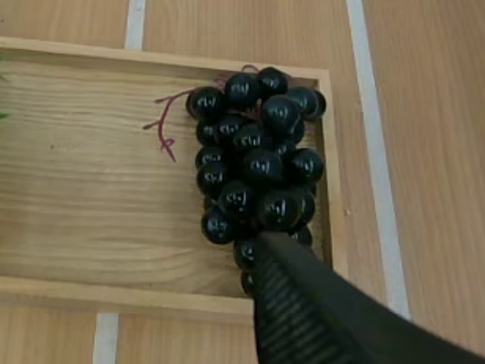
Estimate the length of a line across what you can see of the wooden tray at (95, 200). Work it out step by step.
Real size ≈ 16.0 cm
Opposite edges: (84, 307), (110, 48)
Apparent size = √((110 - 84)² + (307 - 48)²) = 260 px
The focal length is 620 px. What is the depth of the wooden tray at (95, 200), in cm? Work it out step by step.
Depth = focal length × real size / apparent size = 620 × 16.0 / 260 = 38.2 cm
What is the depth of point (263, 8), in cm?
45.6
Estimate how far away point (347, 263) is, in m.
0.336
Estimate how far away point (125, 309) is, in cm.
33.1
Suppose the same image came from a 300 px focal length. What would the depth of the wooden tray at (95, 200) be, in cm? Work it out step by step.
Depth = focal length × real size / apparent size = 300 × 16.0 / 260 = 18.5 cm
